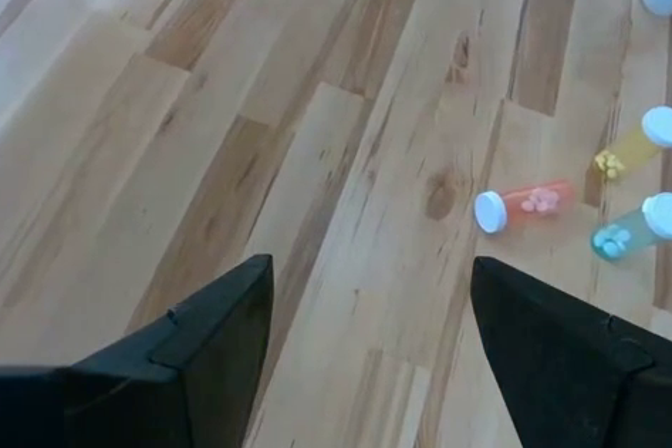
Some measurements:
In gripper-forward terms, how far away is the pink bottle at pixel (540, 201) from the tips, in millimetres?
204 mm.
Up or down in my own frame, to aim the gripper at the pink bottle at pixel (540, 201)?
Down.
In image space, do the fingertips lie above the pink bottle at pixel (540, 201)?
No.
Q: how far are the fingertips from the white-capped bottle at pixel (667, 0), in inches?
17.4 in.
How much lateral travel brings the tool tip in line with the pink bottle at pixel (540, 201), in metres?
0.129 m right.
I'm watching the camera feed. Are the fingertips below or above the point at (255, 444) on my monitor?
Above.
